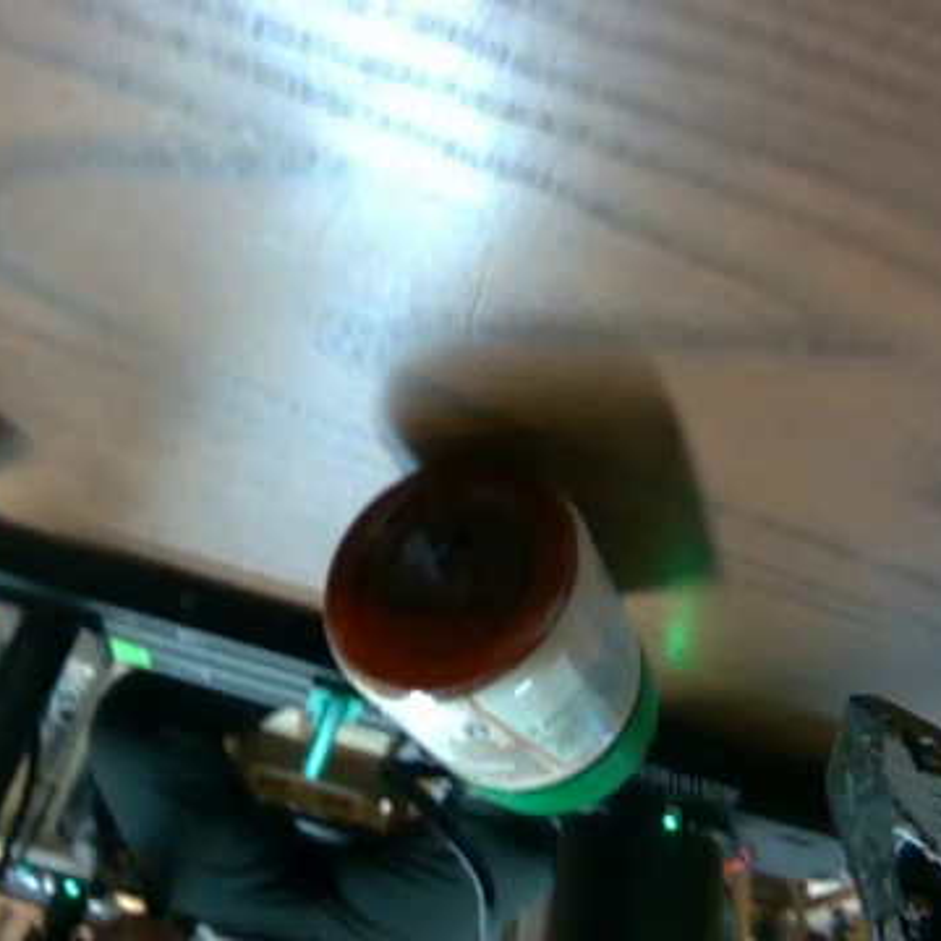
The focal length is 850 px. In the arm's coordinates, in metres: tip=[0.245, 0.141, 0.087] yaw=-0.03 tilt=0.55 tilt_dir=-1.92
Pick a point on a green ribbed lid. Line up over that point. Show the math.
Green ribbed lid: pixel (578, 793)
Where the gripper would land: (490, 213)
Offset right in the image: about 0.043 m
Offset up in the image: about -0.120 m
Image right, in the arm's axes = (cos(yaw), sin(yaw)) = (cos(-0.03), sin(-0.03)) = (1.000, -0.030)
Image up, in the arm's axes = (-sin(yaw), cos(yaw)) = (0.030, 1.000)
Move = offset right * image right + offset up * image up = 0.043 * (1.000, -0.030) + (-0.120) * (0.030, 1.000) = (0.039, -0.121) m
New position = tip + move = (0.245, 0.141) + (0.039, -0.121) = (0.284, 0.020) m
Length of the move = sqrt(0.039^2 + (-0.121)^2) = 0.127 m
Lined up to begin with (within 0.02 m)? 0.127 >= 0.02, so no
